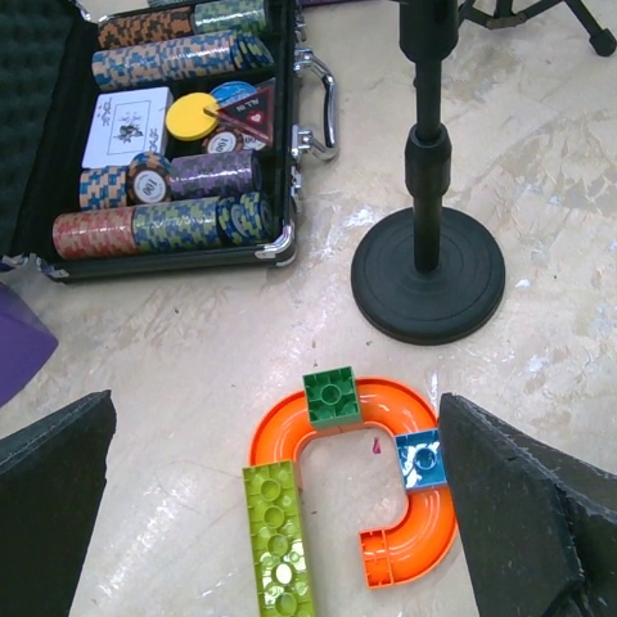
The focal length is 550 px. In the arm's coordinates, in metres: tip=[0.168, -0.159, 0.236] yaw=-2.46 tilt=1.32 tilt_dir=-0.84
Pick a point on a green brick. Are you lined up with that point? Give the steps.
Green brick: pixel (283, 584)
Spot straight below the gripper: (361, 511)
Error right in the image ≈ -0.044 m
Error up in the image ≈ -0.042 m
Image right, in the arm's axes = (cos(yaw), sin(yaw)) = (cos(-2.46), sin(-2.46)) = (-0.777, -0.630)
Image up, in the arm's axes = (-sin(yaw), cos(yaw)) = (0.630, -0.777)
Move = error right * image right + error up * image up = -0.044 * (-0.777, -0.630) + (-0.042) * (0.630, -0.777) = (0.008, 0.060) m
New position = tip + move = (0.168, -0.159) + (0.008, 0.060) = (0.176, -0.099) m
Distance to move = sqrt(0.008^2 + 0.060^2) = 0.061 m
Lined up (within 0.02 m)? 0.061 >= 0.02, so no
